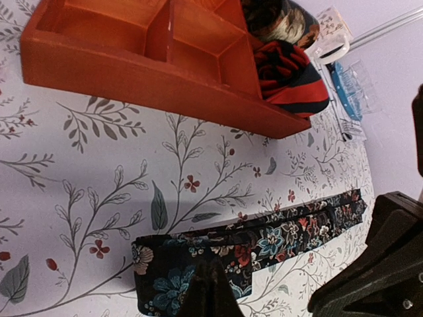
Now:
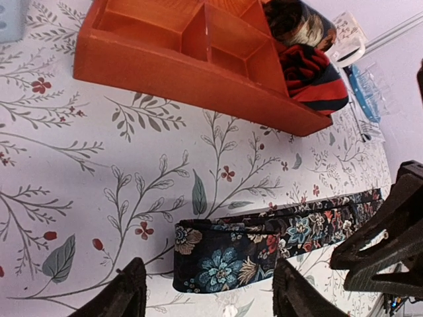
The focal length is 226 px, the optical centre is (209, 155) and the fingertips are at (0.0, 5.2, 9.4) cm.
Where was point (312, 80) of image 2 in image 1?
[290, 81]
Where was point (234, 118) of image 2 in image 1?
[201, 121]
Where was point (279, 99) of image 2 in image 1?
[251, 102]
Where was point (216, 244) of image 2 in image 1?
[172, 262]
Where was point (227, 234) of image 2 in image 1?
[184, 249]
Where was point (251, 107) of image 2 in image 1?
[220, 110]
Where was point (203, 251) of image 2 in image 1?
[157, 271]
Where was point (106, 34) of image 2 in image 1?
[51, 36]
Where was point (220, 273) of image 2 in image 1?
[182, 295]
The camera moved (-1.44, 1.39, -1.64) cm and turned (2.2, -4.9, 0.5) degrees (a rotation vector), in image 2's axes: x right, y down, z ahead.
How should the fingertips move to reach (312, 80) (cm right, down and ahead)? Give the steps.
Match in image 1: (290, 81)
Lens distortion: too large to triangulate
Depth ≈ 20.4 cm
Right of the camera ≈ 10.5 cm
Down from the camera ≈ -7.6 cm
Offset = (right, down, depth) − fingertips = (10.5, -7.6, 20.4) − (0.0, 5.2, 9.4) = (10.5, -12.8, 11.0) cm
Between the fingers? no
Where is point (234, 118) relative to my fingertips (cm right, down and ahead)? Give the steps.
Match in image 1: (201, 121)
Lens distortion: small
Without the rotation = (201, 121) rotated by (-2.2, 4.9, -0.5) degrees = (220, 130)
Parallax in x = 220 − 234 = -14 px
Pixels from centre = 220 − 209 = 11 px
Depth = (focal length × move right − pixels from centre × move ahead) ÷ parallax = (226 × (-1.44) − 11 × (-1.64)) ÷ (-14) = (-325.44 − (-18.04)) ÷ (-14) = -307.4 ÷ (-14) = 22.0 cm
Right of the camera = (x − centre x) × depth ÷ focal length = (234 − 209) × 22.0 ÷ 226 = 2.4 cm
Down from the camera = (y − centre y) × depth ÷ focal length = (118 − 155) × 22.0 ÷ 226 = -3.6 cm
Offset = (right, down, depth) − fingertips = (2.4, -3.6, 22.0) − (0.0, 5.2, 9.4) = (2.4, -8.8, 12.6) cm
Between the fingers? no
